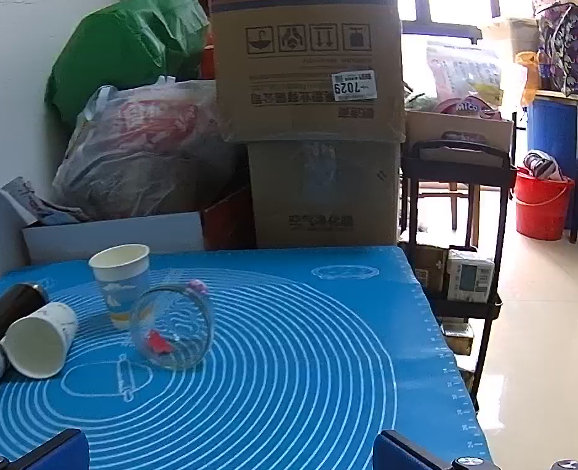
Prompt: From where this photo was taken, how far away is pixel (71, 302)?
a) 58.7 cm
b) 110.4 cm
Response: a

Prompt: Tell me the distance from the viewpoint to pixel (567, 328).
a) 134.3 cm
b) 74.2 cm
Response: a

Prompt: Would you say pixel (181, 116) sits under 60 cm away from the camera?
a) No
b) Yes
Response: a

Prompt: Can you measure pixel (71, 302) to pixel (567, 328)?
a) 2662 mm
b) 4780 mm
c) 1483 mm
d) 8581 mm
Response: c

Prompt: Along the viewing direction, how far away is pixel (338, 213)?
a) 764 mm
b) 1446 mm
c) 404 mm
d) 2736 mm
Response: a

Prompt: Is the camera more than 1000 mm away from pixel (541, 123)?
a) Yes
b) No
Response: a

